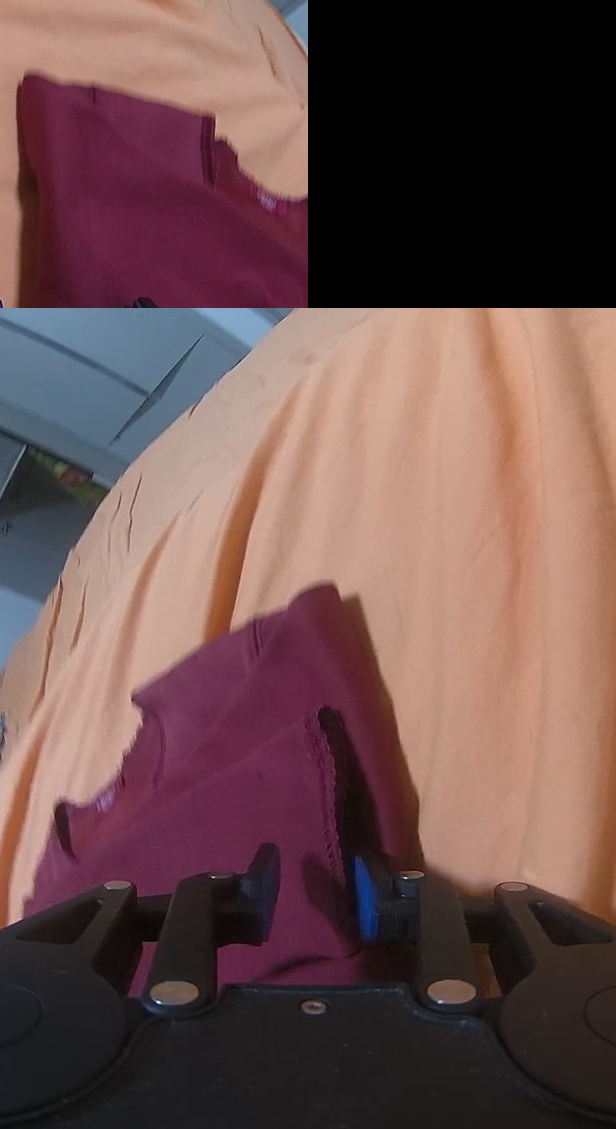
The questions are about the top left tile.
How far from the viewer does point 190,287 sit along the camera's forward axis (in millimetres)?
210

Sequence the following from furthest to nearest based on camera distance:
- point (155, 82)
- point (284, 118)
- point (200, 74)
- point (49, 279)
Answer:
point (284, 118), point (200, 74), point (155, 82), point (49, 279)

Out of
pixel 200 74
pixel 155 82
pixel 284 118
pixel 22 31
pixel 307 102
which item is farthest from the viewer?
pixel 307 102

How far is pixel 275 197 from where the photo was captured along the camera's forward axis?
342mm

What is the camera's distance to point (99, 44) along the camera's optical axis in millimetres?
260

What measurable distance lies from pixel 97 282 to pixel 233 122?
215mm

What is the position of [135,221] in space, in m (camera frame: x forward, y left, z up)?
(0.202, 0.009, -0.034)

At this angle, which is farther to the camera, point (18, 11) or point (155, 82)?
point (155, 82)

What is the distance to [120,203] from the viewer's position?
0.20 metres

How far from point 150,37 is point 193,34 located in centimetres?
6.8

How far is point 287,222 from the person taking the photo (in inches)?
13.41

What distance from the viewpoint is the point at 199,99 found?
0.31m

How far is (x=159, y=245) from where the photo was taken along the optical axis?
0.680ft

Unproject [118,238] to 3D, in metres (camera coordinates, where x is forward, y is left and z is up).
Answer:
(0.188, 0.016, -0.040)

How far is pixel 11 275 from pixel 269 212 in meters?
0.23

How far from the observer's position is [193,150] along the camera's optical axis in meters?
0.28

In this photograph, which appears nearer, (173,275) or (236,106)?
(173,275)

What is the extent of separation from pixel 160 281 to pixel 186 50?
208 millimetres

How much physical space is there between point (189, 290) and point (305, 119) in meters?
0.33

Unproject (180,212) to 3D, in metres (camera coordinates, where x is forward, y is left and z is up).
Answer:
(0.233, -0.016, -0.033)

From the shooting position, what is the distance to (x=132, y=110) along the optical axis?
24.7 cm

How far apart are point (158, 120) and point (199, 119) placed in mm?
46

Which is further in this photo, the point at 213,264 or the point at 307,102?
the point at 307,102
